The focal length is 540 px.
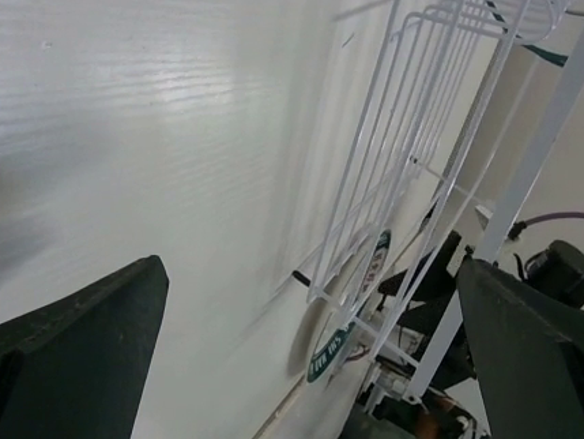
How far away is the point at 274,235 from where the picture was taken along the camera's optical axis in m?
0.314

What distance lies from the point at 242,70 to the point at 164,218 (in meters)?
0.064

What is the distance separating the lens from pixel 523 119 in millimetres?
1001

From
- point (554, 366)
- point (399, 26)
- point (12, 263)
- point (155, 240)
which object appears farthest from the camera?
point (399, 26)

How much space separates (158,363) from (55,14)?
0.177 metres

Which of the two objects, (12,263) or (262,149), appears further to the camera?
(262,149)

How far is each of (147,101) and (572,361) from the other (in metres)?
0.135

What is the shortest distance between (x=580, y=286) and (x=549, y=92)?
1.698 ft

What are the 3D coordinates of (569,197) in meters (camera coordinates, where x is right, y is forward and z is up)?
(0.536, 0.988, 0.043)

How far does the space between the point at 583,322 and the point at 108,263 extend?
148mm

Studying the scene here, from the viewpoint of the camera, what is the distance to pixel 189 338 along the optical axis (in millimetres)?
277

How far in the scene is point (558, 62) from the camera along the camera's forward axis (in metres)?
0.416

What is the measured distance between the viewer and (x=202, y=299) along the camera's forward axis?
268 mm

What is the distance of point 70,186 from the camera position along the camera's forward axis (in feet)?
0.503

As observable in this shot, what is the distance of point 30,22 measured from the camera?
11.9 centimetres

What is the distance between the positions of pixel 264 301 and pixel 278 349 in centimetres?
10.7

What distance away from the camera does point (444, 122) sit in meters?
0.653

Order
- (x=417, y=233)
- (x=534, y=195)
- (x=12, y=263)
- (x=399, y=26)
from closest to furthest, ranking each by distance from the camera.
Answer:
(x=12, y=263) → (x=399, y=26) → (x=417, y=233) → (x=534, y=195)

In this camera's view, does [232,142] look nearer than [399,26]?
Yes

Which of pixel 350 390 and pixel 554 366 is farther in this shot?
pixel 350 390

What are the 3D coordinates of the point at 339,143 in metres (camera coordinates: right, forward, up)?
(0.031, 0.344, 0.049)

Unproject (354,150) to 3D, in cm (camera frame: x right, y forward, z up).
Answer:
(4.3, 35.9, 4.7)

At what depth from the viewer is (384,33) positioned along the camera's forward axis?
1.051 feet
